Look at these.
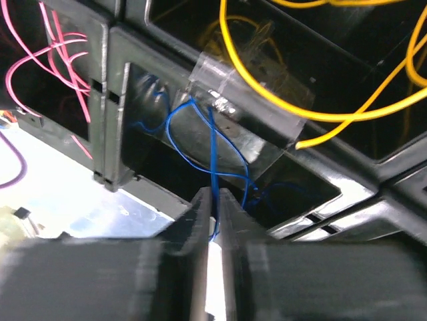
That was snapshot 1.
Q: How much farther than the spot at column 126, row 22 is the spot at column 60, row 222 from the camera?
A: Roughly 51.1 cm.
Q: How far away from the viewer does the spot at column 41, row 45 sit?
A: Roughly 21.8 cm.
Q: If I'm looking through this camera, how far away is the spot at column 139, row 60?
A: Roughly 10.2 cm.
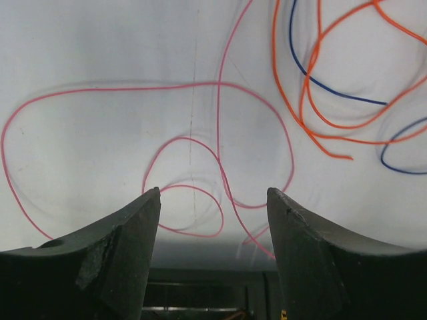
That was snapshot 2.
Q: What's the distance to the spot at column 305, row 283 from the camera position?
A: Roughly 8.8 cm.
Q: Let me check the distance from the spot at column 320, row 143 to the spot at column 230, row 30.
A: Roughly 10.4 cm.
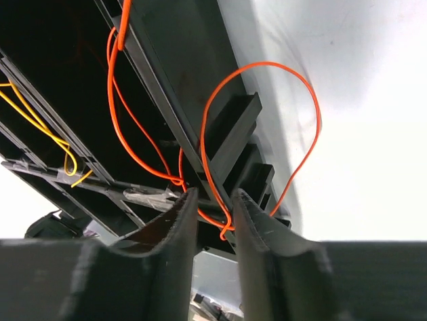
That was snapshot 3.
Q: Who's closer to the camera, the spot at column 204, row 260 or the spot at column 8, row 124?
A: The spot at column 8, row 124.
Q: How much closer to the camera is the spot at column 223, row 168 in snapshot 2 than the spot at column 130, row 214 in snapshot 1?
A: 22.0 cm.
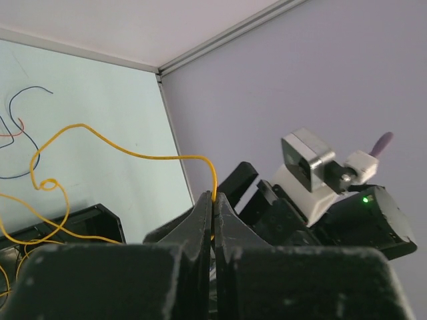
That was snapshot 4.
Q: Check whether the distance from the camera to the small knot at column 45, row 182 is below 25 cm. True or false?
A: False.
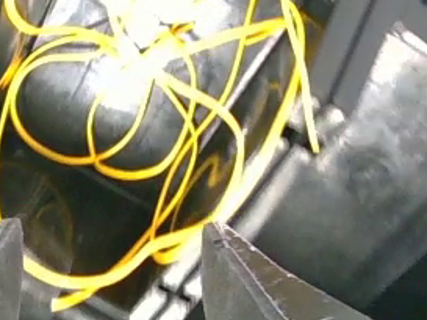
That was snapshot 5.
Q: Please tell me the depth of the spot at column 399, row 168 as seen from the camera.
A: Roughly 30.5 cm.
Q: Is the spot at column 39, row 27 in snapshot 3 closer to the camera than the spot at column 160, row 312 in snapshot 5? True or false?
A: True.
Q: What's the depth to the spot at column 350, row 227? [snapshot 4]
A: Roughly 25.1 cm.
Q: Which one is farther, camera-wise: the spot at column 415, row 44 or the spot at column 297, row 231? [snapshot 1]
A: The spot at column 297, row 231.
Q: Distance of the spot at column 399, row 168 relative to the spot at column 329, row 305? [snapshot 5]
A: Roughly 22.1 cm.
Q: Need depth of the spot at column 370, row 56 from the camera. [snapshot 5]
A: Roughly 21.7 cm.
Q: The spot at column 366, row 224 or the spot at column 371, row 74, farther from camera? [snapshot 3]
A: The spot at column 366, row 224.
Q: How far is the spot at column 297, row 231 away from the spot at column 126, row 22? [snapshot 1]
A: Roughly 12.8 cm.
